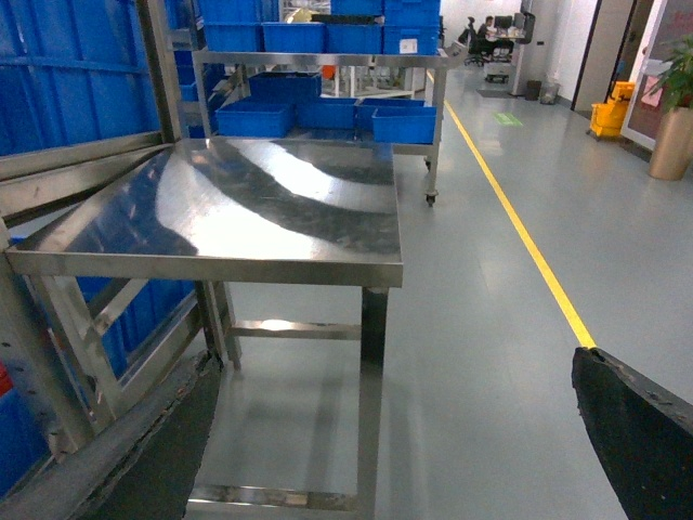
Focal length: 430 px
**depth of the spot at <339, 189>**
81.8 centimeters

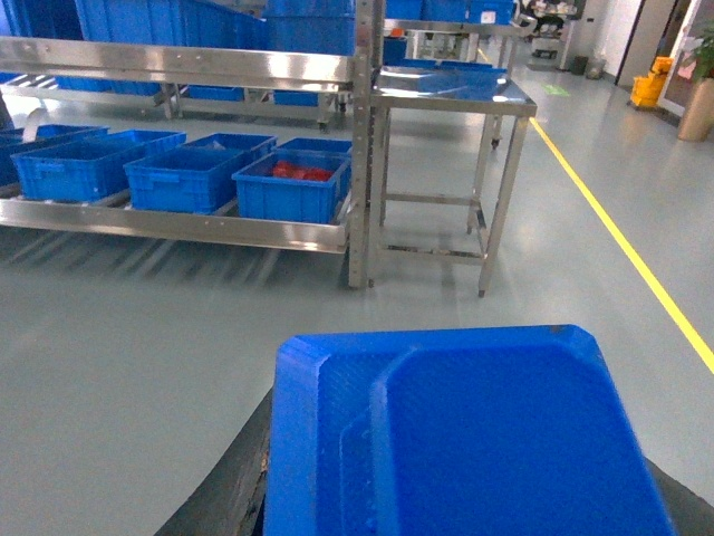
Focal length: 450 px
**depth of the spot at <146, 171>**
160.0 centimeters

